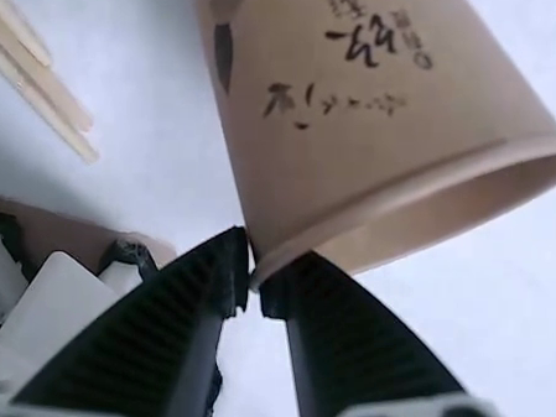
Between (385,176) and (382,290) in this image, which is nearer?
(385,176)

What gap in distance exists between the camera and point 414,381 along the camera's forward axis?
0.088 m

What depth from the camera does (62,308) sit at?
7.09 inches

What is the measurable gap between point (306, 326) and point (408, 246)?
0.063 meters

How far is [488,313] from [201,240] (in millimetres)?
119

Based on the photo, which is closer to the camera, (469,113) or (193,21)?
(469,113)

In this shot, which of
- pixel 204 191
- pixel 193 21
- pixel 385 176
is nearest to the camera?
pixel 385 176

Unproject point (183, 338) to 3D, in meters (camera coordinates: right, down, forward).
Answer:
(-0.017, 0.023, 0.100)

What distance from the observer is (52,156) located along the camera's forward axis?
0.676 ft

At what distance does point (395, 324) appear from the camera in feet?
0.333

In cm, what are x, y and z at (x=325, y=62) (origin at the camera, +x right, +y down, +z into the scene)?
(0.9, -2.7, 10.2)

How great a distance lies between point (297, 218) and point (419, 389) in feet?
0.115

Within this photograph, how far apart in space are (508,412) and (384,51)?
0.212 metres

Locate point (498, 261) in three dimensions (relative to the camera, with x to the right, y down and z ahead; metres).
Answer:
(0.084, 0.020, 0.213)

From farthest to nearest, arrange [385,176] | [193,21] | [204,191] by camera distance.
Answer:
[204,191] > [193,21] > [385,176]

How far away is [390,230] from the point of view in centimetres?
16.0

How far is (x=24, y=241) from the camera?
229 mm

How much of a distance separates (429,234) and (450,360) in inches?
4.27

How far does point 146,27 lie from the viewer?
17.9cm

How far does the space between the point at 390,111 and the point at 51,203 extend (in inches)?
6.40

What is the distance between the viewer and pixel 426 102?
0.308 feet

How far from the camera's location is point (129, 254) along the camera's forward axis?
0.723ft

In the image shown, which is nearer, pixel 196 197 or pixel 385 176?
pixel 385 176
